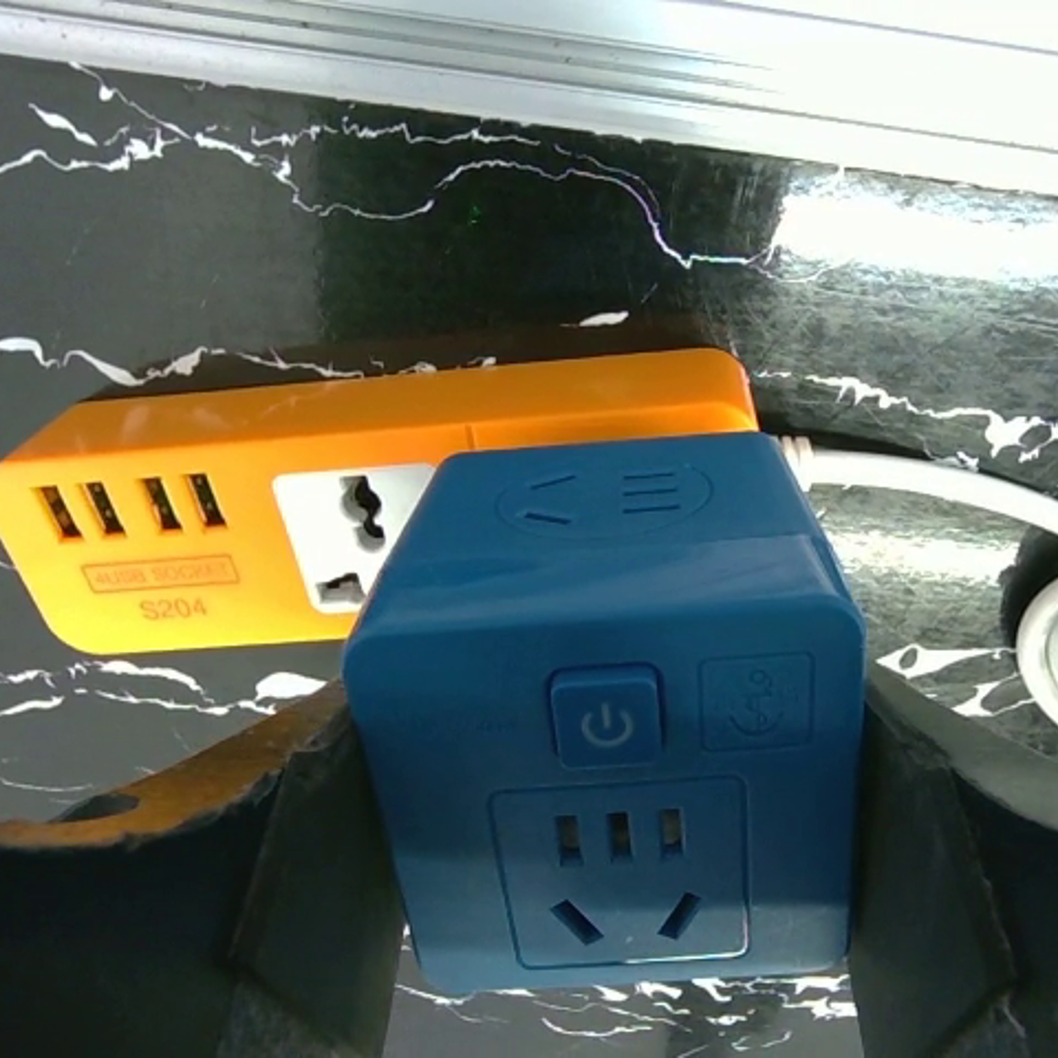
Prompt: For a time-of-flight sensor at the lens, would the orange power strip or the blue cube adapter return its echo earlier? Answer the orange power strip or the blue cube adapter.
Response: the blue cube adapter

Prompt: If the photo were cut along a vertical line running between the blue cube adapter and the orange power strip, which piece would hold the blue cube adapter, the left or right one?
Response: right

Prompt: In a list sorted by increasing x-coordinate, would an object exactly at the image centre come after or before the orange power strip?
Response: after

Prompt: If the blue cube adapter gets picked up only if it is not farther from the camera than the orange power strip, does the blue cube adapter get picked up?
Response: yes

